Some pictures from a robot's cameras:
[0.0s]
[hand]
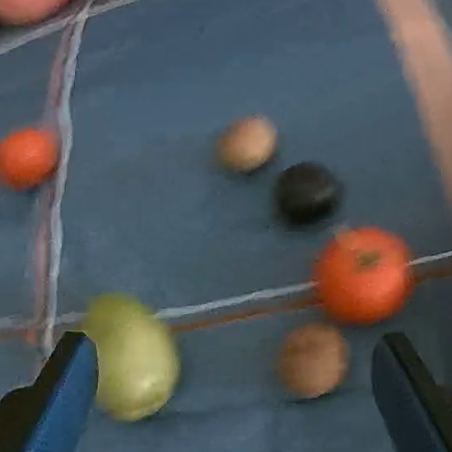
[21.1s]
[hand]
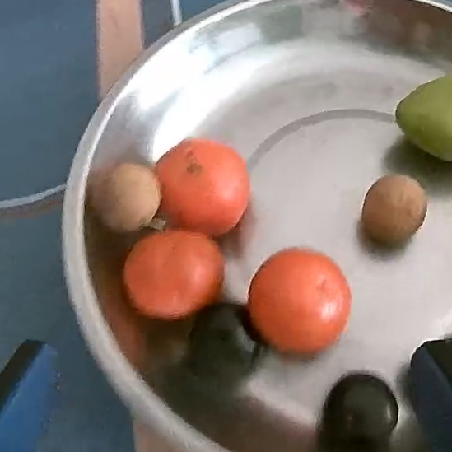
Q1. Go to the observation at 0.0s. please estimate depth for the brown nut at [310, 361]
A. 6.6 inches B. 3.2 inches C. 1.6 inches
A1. A.

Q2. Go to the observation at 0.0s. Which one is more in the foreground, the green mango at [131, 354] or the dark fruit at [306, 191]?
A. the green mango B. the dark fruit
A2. A.

